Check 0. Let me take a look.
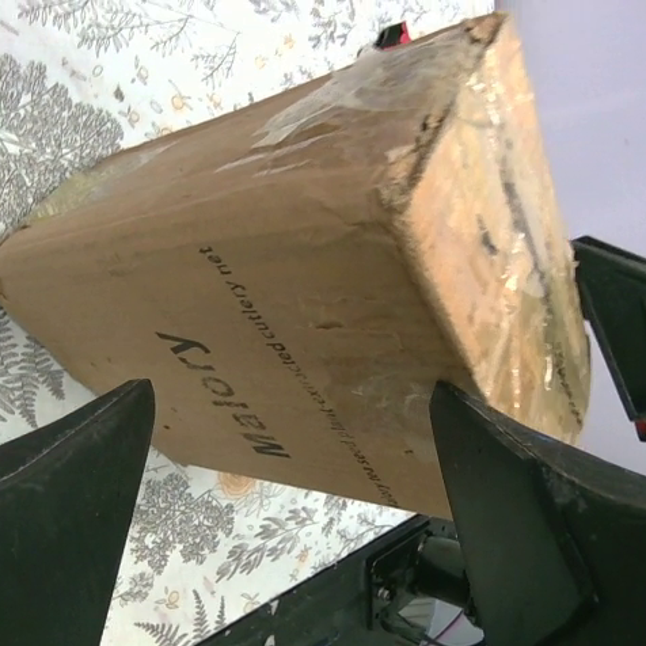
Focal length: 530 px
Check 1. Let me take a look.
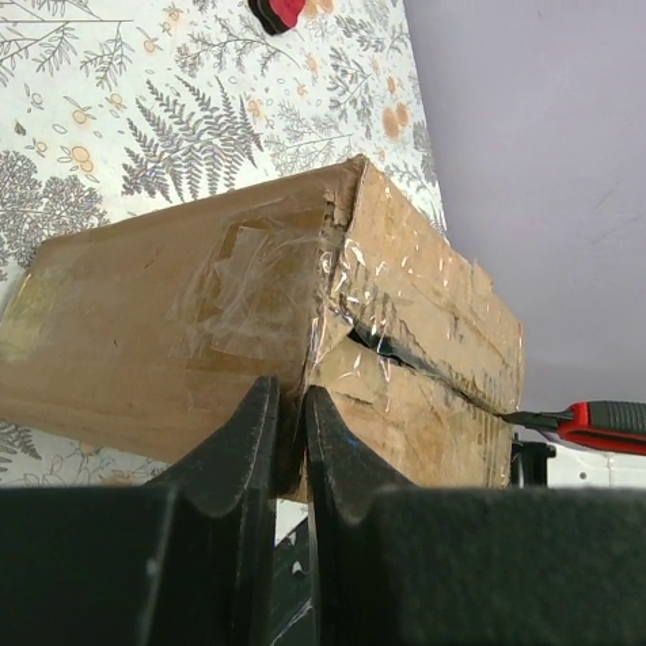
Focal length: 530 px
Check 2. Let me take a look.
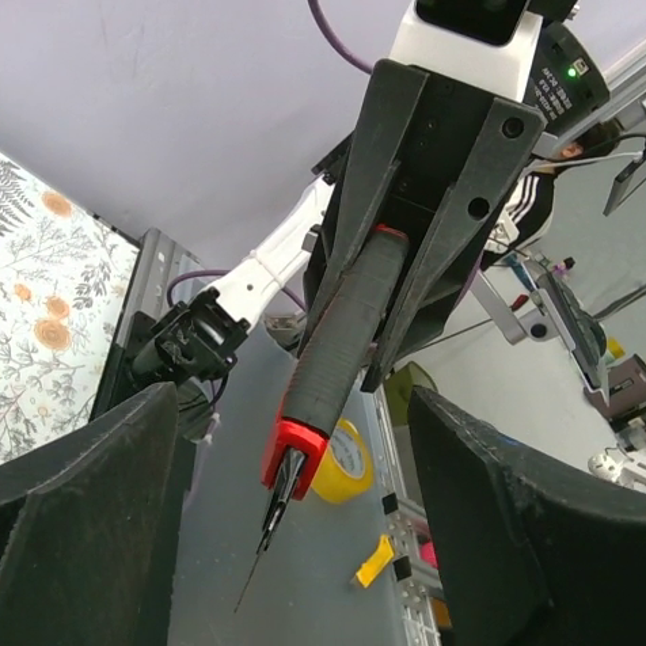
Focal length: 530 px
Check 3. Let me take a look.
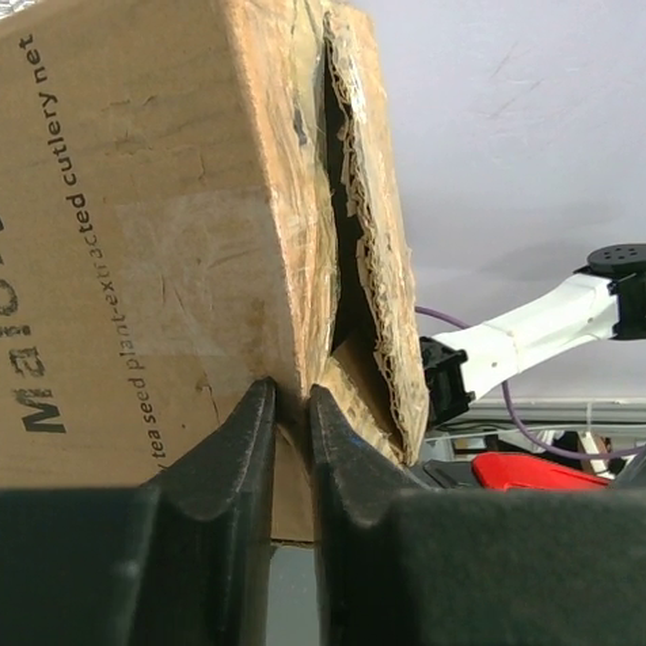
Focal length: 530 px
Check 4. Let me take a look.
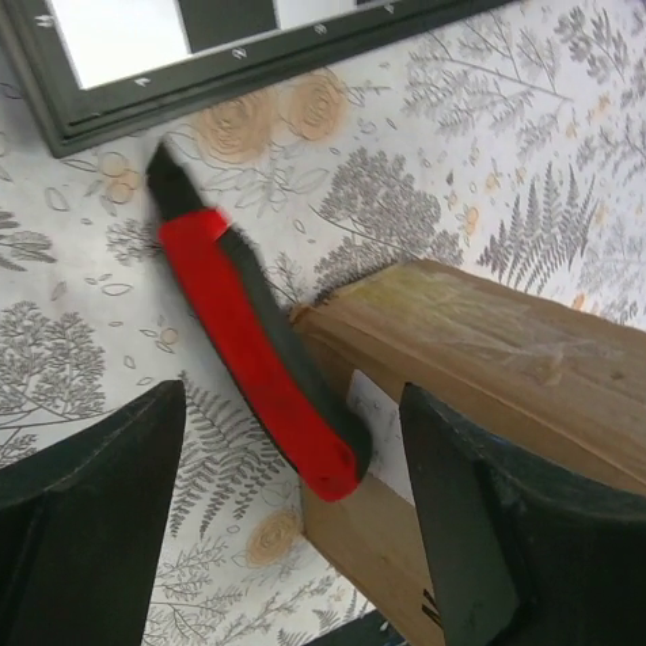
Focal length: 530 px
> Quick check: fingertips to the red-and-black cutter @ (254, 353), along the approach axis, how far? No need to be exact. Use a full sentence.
The red-and-black cutter @ (254, 353) lies ahead of the gripper tips, along the gripper axis, by 0.04 m.
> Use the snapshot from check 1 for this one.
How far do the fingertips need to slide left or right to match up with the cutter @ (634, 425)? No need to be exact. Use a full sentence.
The horizontal offset in the image from the tool tip to the cutter @ (634, 425) is 0.16 m to the right.
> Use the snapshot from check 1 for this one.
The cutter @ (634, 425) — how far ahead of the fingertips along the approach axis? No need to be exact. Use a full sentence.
The approach depth from the fingertips to the cutter @ (634, 425) is about 0.04 m.
